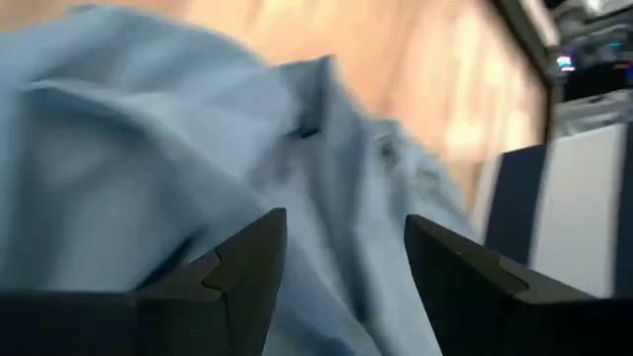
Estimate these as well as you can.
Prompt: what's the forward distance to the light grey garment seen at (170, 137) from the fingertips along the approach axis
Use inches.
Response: 0.8 inches

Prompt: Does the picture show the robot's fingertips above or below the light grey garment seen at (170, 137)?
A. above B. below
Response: B

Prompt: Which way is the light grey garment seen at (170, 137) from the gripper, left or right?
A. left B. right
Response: A

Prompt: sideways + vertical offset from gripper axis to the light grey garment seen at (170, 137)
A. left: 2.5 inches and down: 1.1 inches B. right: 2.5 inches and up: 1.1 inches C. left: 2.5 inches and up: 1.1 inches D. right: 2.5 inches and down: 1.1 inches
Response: C

